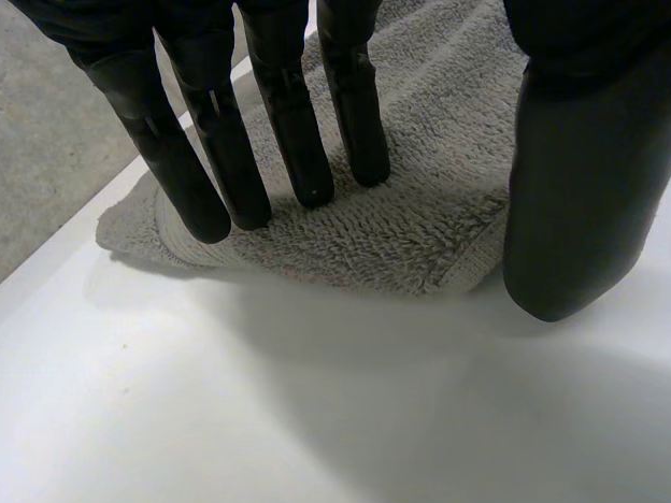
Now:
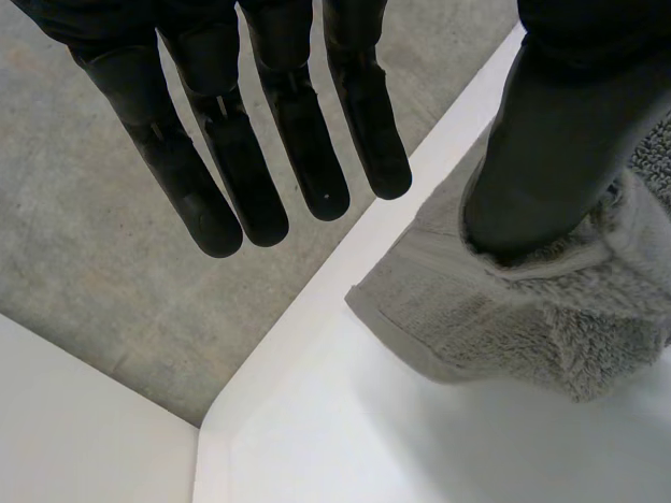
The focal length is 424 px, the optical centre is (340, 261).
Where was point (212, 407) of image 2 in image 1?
out of view
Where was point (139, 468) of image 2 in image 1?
out of view
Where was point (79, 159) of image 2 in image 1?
out of view
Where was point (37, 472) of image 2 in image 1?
out of view
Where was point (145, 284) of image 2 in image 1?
out of view
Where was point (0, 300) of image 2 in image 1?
out of view
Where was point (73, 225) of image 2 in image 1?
out of view
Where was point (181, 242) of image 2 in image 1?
out of view
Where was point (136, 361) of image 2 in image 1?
out of view
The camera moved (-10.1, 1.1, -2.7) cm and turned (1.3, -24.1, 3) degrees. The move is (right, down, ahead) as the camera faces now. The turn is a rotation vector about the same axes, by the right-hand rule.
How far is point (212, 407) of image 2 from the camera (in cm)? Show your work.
Match in image 1: out of view, so can't triangulate
Depth by eye ≈ 59.5 cm
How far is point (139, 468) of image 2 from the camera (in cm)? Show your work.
Match in image 1: out of view, so can't triangulate
Depth by eye ≈ 44.5 cm
